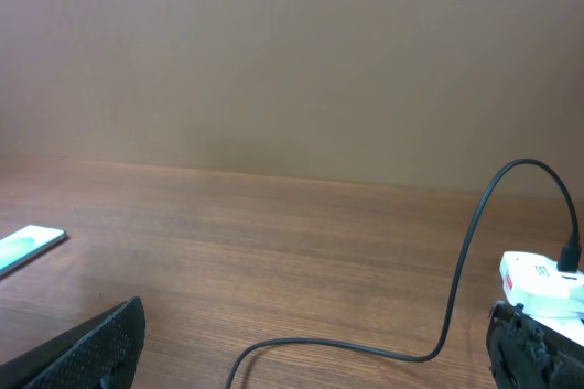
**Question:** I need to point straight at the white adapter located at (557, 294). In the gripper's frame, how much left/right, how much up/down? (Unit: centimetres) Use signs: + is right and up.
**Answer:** 20.2, -13.4

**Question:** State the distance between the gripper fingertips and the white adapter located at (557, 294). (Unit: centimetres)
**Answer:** 29.3

